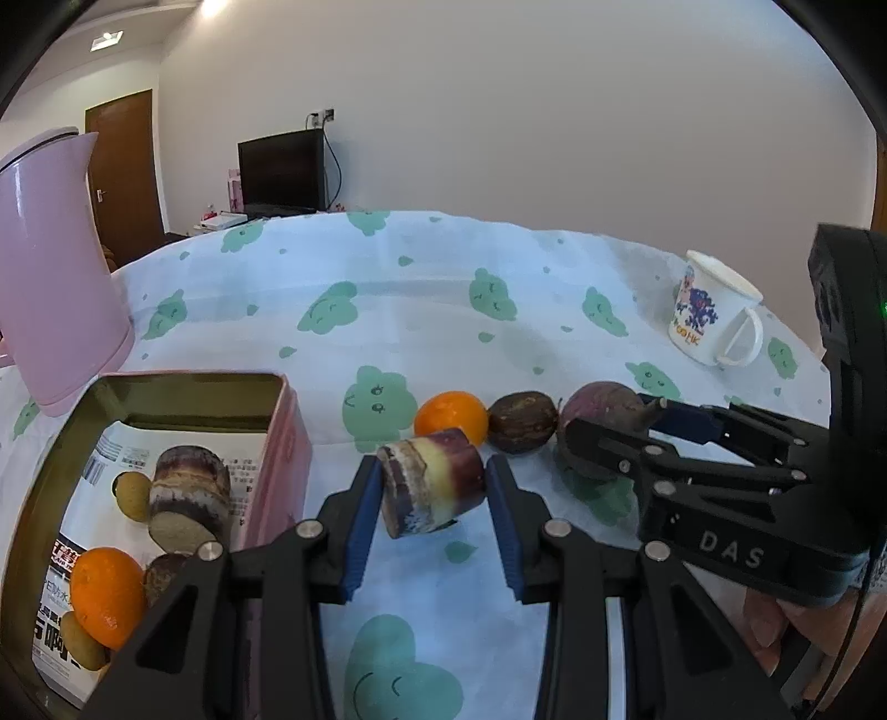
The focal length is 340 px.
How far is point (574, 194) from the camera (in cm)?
102.7
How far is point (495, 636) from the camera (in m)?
0.105
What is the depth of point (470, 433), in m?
0.160
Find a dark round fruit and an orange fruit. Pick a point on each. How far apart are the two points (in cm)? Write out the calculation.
Dark round fruit: pixel (521, 418), depth ≈ 17.0 cm
Orange fruit: pixel (454, 409), depth ≈ 16.2 cm
Gap across the image ≈ 3.6 cm
Depth gap = 17.0 − 16.2 = 0.8 cm
Total distance = √(gap across the image² + depth gap²) = √(3.6² + 0.8²) = 3.7 cm
